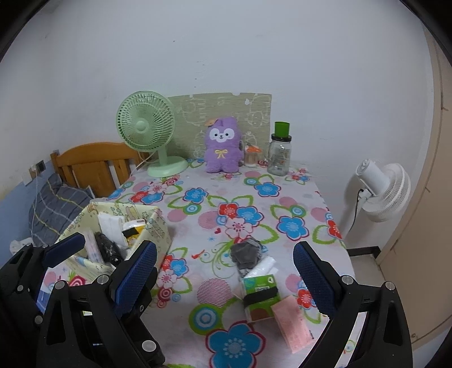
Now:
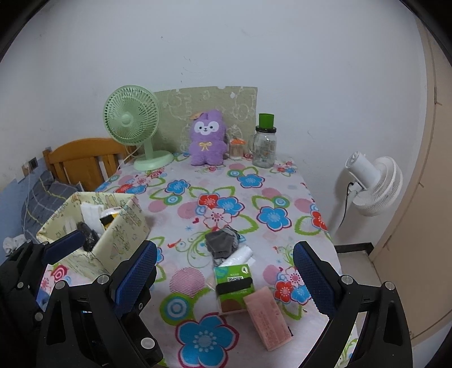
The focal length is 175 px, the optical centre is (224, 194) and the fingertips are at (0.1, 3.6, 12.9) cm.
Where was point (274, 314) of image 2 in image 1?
[299, 320]
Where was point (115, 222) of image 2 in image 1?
[142, 237]
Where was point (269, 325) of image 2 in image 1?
[294, 330]
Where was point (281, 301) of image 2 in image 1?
[303, 307]
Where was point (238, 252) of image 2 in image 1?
[262, 263]
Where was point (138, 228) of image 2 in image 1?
[162, 240]
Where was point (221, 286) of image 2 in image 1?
[249, 296]
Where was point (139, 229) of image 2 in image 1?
[163, 241]
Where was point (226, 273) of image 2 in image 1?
[254, 284]
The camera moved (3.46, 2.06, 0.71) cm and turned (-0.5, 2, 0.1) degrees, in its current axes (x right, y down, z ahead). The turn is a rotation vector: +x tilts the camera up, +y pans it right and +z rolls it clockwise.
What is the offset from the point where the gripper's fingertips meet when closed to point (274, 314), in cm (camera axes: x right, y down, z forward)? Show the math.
In image 1: (299, 320)
Lens distortion: too large to triangulate
Estimated depth ≈ 18.5 cm
Right of the camera ≈ 6.7 cm
Down from the camera ≈ 16.0 cm
From the fingertips = (right, down, depth) − fingertips = (6.7, 16.0, 18.5) − (0.1, 3.6, 12.9) = (6.6, 12.4, 5.6) cm
Between the fingers? no
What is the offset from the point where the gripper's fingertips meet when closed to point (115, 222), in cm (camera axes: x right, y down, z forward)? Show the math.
In image 1: (142, 237)
Lens distortion: too large to triangulate
Estimated depth ≈ 23.2 cm
Right of the camera ≈ -17.0 cm
Down from the camera ≈ 4.5 cm
From the fingertips = (right, down, depth) − fingertips = (-17.0, 4.5, 23.2) − (0.1, 3.6, 12.9) = (-17.1, 0.9, 10.3) cm
Between the fingers? no
